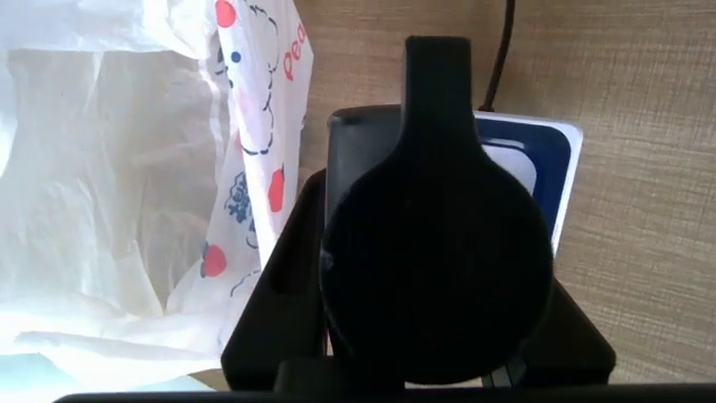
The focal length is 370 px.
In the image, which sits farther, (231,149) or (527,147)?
(231,149)

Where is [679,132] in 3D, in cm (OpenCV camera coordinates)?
(16.6, -3.5, 18.5)

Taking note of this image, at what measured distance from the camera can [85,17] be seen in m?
0.217

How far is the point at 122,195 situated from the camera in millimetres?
332

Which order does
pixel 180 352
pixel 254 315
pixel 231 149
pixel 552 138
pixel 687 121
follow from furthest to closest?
pixel 231 149, pixel 180 352, pixel 687 121, pixel 552 138, pixel 254 315

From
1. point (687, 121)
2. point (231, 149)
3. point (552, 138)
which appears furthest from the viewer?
point (231, 149)

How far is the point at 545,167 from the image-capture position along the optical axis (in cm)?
14.8

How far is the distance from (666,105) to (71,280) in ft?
1.400

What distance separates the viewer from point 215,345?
0.235m

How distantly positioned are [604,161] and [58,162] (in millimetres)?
393

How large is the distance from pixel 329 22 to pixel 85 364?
0.911 feet

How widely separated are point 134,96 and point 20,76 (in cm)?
9.8

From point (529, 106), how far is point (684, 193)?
8.8 centimetres

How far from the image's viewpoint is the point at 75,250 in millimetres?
304

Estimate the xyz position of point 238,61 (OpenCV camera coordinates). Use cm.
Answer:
(-5.6, -6.6, 17.3)

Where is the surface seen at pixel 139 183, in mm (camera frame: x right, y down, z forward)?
(-199, -16, 331)

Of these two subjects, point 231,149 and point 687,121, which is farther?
point 231,149

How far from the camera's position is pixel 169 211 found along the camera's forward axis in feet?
1.045

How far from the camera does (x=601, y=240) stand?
19.7 cm

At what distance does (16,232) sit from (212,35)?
208 mm

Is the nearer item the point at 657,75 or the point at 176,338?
the point at 657,75

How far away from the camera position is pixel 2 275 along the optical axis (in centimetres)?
25.5

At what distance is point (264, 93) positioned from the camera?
0.185 metres
